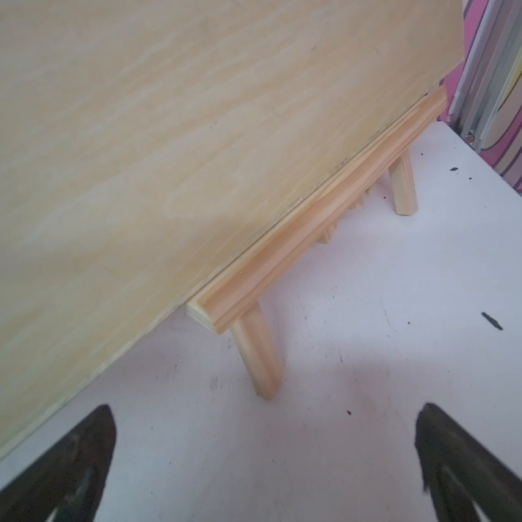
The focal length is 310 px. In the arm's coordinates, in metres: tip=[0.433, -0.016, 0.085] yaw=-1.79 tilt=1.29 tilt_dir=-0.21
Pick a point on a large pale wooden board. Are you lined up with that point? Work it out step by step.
Large pale wooden board: at (88, 123)
Spot straight below the gripper: (273, 487)
Offset right in the picture ~ -0.051 m
Offset up in the picture ~ 0.049 m
Picture right, in the arm's axes = (cos(yaw), sin(yaw)) = (cos(-1.79), sin(-1.79)) = (-0.217, -0.976)
Picture up, in the arm's axes = (-sin(yaw), cos(yaw)) = (0.976, -0.217)
Move = offset right * picture right + offset up * picture up = -0.051 * (-0.217, -0.976) + 0.049 * (0.976, -0.217) = (0.059, 0.039) m
Target = tip + move = (0.433, -0.016) + (0.059, 0.039) = (0.492, 0.023) m
Distance to move = sqrt(0.059**2 + 0.039**2) = 0.071 m
Lined up (within 0.02 m)? 0.071 >= 0.02, so no
